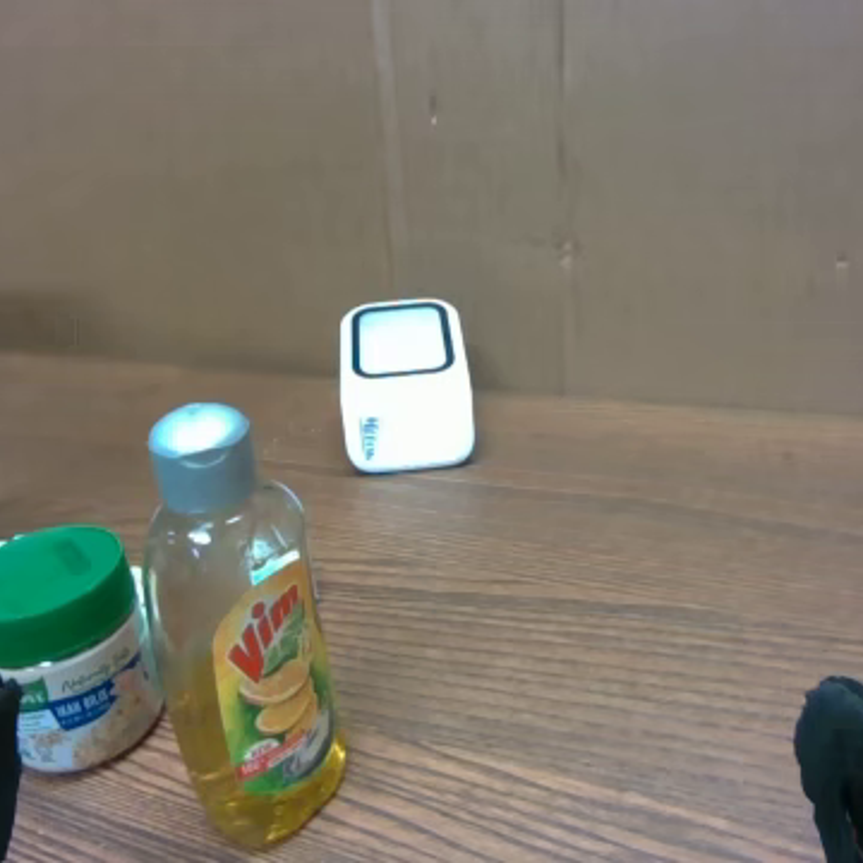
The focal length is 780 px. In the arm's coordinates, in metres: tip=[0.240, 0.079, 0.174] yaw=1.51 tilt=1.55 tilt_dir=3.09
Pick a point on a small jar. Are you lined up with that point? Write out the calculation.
Small jar: pixel (44, 598)
Spot straight below the gripper: below the image
Error right in the image ≈ -0.159 m
Error up in the image ≈ 0.169 m
Image right, in the arm's axes = (cos(yaw), sin(yaw)) = (cos(1.51), sin(1.51)) = (0.061, 0.998)
Image up, in the arm's axes = (-sin(yaw), cos(yaw)) = (-0.998, 0.061)
Move = error right × image right + error up × image up = -0.159 × (0.061, 0.998) + 0.169 × (-0.998, 0.061) = (-0.178, -0.148) m
Goal = tip + move = (0.240, 0.079) + (-0.178, -0.148) = (0.062, -0.069) m
Distance to move = √((-0.178)² + (-0.148)²) = 0.231 m
Lined up (within 0.02 m)? 0.231 ≥ 0.02, so no
